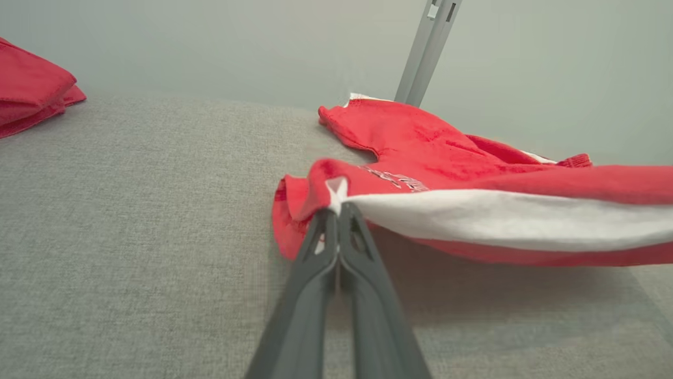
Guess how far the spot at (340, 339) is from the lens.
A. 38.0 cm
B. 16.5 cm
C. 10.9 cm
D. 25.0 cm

B.

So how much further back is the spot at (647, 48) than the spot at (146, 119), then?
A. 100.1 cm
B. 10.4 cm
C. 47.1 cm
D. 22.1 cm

C.

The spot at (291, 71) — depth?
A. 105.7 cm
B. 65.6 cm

B.

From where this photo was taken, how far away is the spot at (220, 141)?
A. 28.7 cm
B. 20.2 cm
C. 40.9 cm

A.

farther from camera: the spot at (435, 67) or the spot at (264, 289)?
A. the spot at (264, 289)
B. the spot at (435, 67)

B.

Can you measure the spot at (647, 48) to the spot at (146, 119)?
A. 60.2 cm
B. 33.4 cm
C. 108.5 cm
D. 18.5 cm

C.

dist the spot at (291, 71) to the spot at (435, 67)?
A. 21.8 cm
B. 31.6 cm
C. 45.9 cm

B.

